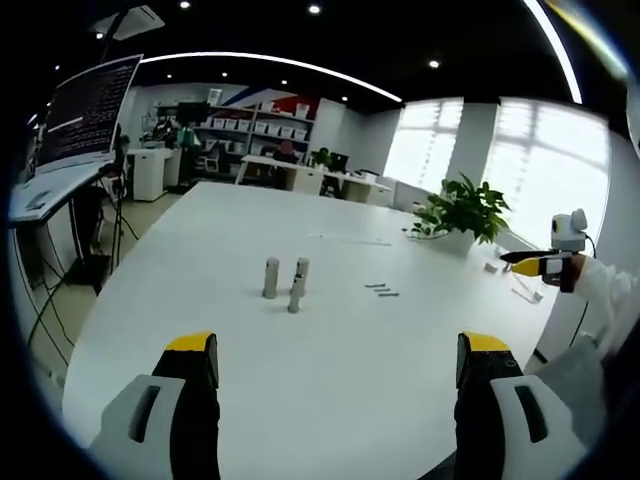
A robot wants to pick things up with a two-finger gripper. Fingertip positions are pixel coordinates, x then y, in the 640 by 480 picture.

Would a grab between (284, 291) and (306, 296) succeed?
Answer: Yes

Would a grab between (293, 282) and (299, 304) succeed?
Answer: Yes

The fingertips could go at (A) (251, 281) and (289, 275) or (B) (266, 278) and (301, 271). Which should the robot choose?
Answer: A

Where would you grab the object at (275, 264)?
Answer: [[258, 276], [283, 279]]

